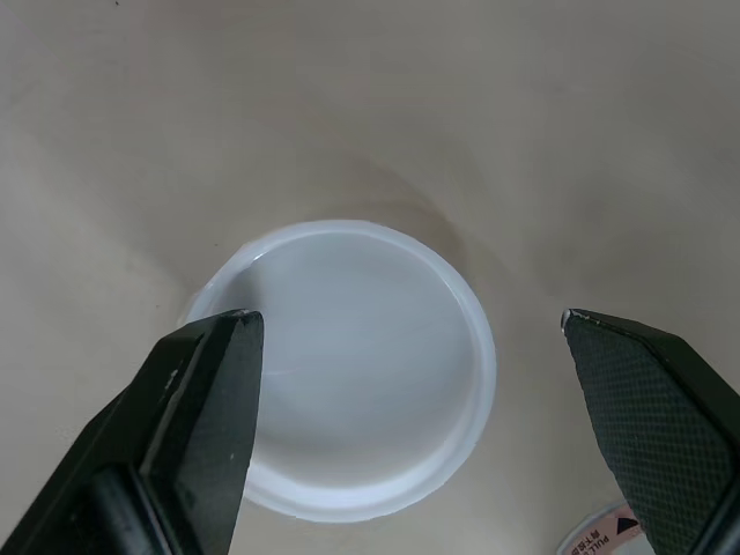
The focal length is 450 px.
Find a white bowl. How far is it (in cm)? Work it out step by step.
Location: (378, 364)
Edge pixels: (303, 223), (400, 509)
Span in the image = sqrt((400 - 303)^2 + (509 - 223)^2) = 302 px
Real span: about 6.7 cm
Depth = focal length * real span / span in the image = 450 * 6.7 / 302 = 10.0 cm
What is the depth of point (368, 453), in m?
0.099
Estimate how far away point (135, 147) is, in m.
0.100
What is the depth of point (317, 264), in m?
0.093
